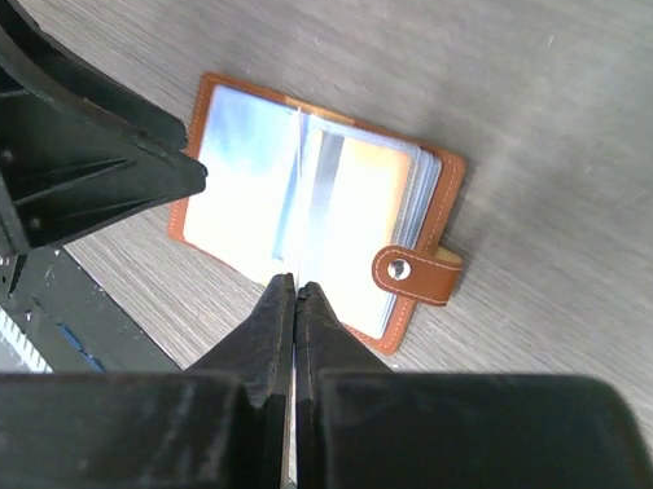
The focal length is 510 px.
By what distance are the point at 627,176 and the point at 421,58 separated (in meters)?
0.097

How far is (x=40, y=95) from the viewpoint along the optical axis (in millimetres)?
161

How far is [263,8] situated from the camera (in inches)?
10.35

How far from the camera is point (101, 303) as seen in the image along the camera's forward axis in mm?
371

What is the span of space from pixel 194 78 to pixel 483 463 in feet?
0.979

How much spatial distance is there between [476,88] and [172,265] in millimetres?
214

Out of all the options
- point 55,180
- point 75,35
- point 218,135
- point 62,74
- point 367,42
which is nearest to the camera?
point 55,180

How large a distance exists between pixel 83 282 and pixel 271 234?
0.628 ft

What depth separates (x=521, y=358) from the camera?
22.7 cm

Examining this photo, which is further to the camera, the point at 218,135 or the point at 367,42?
the point at 218,135

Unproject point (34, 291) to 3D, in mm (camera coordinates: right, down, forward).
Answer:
(-243, 39, 411)

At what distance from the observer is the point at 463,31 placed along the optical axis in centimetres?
21.6

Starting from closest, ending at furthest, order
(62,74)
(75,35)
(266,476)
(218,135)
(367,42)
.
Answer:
(266,476) → (62,74) → (367,42) → (218,135) → (75,35)

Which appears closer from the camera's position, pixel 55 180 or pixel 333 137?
pixel 55 180

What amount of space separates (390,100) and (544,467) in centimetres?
22.2

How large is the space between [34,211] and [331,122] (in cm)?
13.5

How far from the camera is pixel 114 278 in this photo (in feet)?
1.182

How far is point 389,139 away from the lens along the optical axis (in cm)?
22.9

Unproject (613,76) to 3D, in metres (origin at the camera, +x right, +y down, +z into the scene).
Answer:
(0.108, -0.063, 0.192)

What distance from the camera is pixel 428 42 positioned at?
0.734 ft

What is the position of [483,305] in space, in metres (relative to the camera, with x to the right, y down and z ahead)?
(0.070, 0.027, 0.231)

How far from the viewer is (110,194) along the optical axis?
0.201 m

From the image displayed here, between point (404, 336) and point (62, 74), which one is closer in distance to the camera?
point (62, 74)
